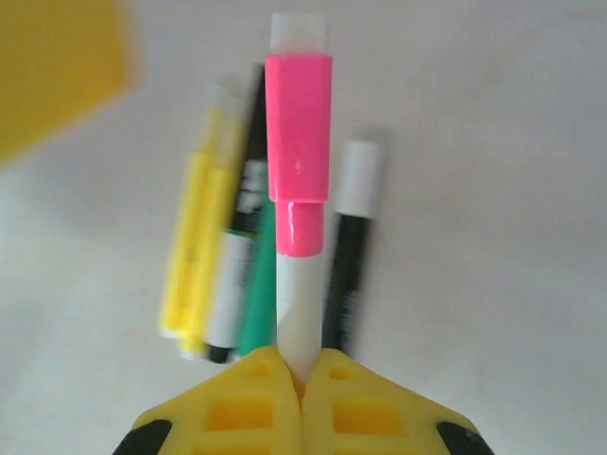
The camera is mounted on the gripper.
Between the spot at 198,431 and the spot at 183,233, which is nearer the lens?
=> The spot at 198,431 sits closer.
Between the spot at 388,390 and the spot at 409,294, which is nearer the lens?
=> The spot at 388,390 sits closer.
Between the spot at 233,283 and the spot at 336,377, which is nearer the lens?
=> The spot at 336,377 sits closer.
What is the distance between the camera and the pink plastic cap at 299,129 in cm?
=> I'd estimate 6.8 centimetres.
